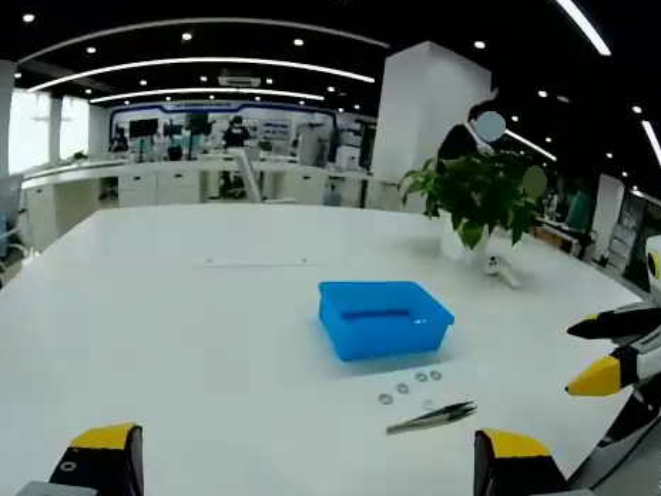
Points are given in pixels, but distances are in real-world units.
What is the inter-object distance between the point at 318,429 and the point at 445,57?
3648 millimetres

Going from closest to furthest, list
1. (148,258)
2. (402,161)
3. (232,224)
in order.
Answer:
(148,258)
(232,224)
(402,161)

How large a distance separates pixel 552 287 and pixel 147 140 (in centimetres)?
539.0

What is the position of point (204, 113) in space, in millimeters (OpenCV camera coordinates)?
(-2258, -2556, 4852)

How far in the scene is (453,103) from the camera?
9.584 ft

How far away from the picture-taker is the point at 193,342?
1.096ft

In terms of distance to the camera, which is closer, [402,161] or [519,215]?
[519,215]

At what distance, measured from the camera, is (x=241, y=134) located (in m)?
4.889

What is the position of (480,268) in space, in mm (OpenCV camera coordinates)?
(403, 46, 737)

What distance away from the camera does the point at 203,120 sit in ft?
15.033

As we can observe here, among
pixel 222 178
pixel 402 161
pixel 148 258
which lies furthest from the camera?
pixel 222 178

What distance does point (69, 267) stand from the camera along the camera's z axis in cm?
45.6

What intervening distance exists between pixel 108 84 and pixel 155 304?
605.4 centimetres

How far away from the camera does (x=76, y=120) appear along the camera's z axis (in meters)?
3.779

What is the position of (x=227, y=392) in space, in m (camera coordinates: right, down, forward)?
(-0.105, 0.146, 0.269)

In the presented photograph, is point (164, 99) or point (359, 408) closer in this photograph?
point (359, 408)

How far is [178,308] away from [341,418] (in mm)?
283

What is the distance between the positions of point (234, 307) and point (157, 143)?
535.4cm

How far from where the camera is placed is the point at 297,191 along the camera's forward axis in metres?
2.716

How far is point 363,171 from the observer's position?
3.524m

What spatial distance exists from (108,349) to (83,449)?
1.026 ft

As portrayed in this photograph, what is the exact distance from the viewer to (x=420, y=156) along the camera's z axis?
305.9 cm

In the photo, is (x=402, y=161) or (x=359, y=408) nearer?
(x=359, y=408)
